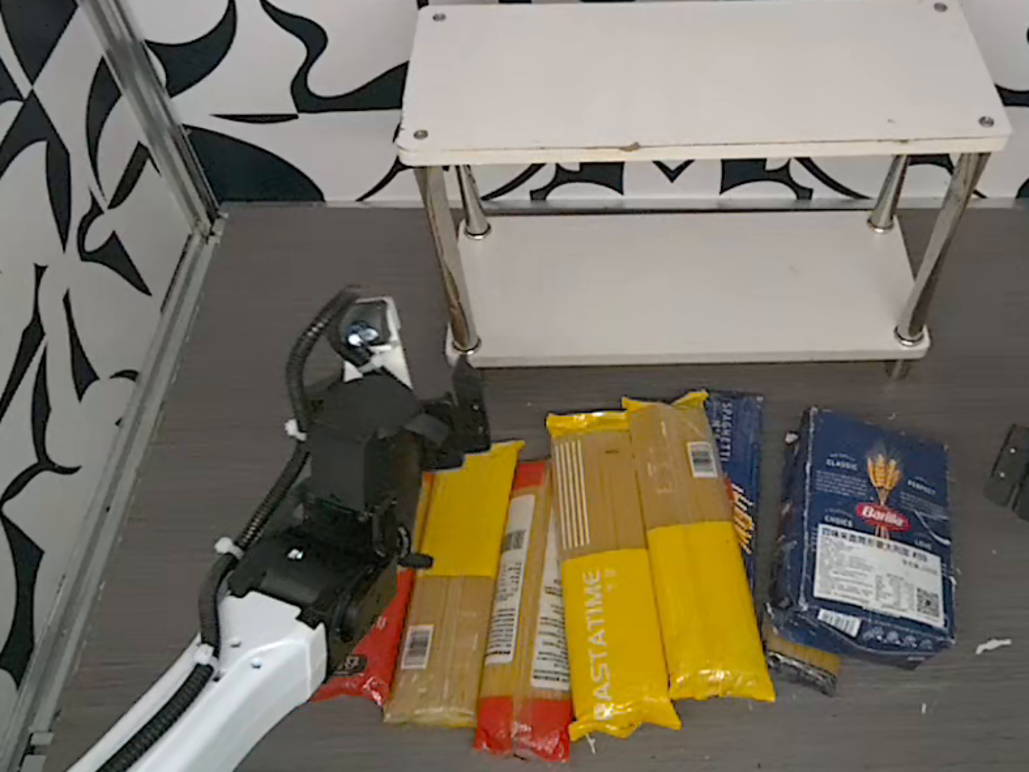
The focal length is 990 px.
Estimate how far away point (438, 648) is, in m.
0.852
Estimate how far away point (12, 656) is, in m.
0.892
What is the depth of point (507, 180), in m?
1.247
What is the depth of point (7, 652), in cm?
89.0
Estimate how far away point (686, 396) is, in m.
1.008
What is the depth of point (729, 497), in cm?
94.1
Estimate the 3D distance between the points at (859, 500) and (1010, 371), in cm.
31.0
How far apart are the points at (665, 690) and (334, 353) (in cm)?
39.1
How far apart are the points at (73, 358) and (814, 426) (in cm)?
74.7
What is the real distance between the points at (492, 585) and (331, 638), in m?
0.327
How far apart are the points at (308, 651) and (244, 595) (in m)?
0.052
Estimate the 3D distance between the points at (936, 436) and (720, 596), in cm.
26.0
